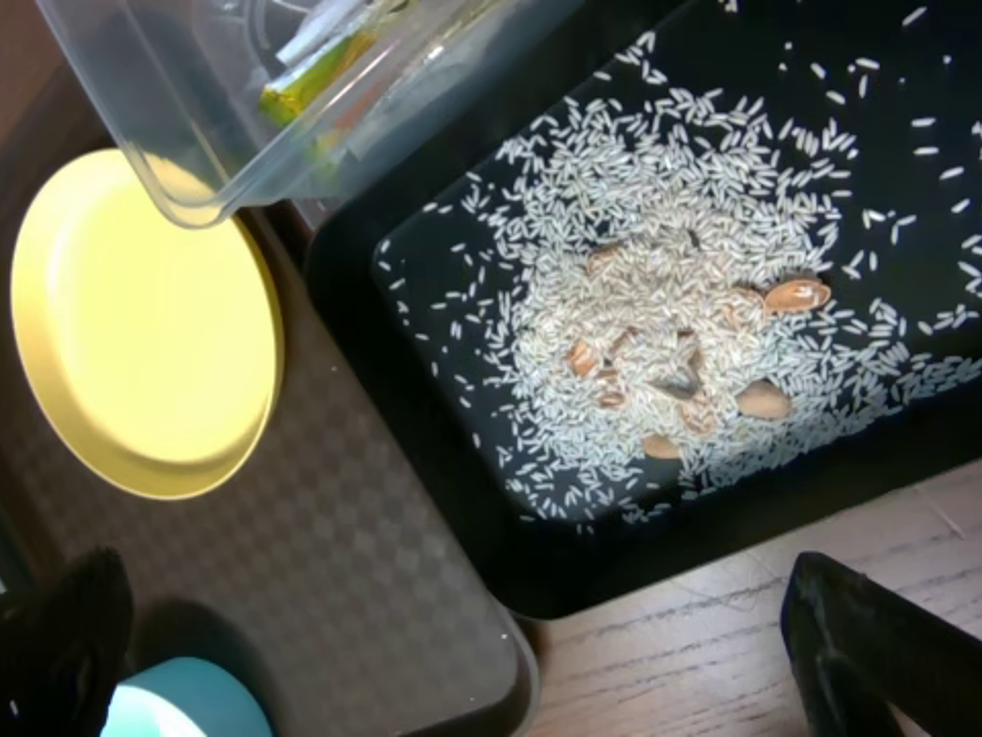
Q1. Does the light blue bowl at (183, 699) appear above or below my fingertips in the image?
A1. below

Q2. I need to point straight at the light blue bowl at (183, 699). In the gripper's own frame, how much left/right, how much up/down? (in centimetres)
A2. 15 centimetres left, 25 centimetres down

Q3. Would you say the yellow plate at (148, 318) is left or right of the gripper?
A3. left

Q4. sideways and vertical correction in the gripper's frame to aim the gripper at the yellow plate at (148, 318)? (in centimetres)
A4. 17 centimetres left, 6 centimetres down

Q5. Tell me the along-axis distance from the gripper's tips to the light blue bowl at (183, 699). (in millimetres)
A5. approximately 180 millimetres

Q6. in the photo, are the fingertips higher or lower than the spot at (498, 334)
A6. lower

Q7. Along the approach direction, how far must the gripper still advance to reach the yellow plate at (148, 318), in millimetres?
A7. approximately 269 millimetres

